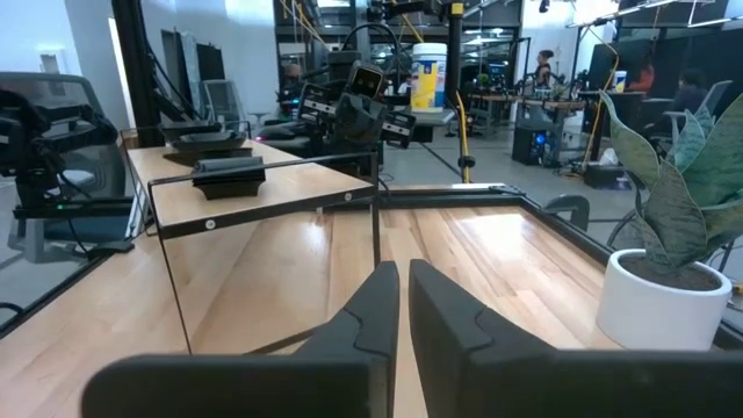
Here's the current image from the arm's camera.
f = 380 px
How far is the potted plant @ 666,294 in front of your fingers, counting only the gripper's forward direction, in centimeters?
18.9cm
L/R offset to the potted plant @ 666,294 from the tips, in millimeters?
Right by 254mm
